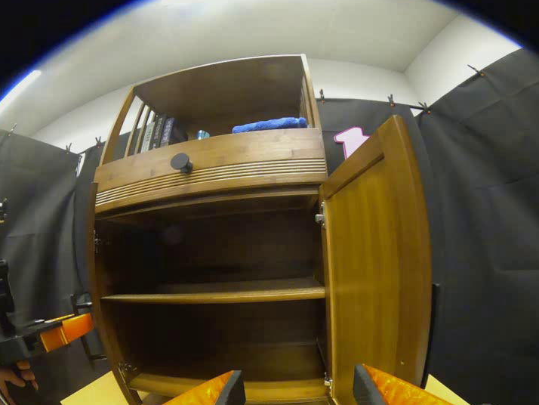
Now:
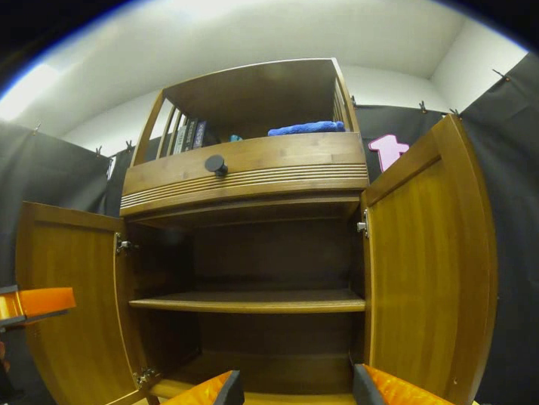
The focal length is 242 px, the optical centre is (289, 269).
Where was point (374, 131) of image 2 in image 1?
[340, 124]
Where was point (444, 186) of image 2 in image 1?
[386, 182]
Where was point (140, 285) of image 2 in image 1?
[112, 281]
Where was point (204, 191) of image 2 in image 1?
[171, 188]
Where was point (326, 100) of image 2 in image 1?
[293, 96]
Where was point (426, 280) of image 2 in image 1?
[372, 269]
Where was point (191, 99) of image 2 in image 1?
[160, 96]
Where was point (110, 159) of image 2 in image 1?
[79, 155]
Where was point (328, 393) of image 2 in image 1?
[299, 379]
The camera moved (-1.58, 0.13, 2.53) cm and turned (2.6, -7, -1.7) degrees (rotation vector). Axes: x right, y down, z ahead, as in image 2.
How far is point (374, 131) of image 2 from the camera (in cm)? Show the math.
Same point in image 1: (340, 124)
Lens distortion: too large to triangulate
Depth ≈ 90.8 cm
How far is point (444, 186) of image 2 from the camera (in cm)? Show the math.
Same point in image 1: (386, 182)
Lens distortion: too large to triangulate
Depth ≈ 16.0 cm
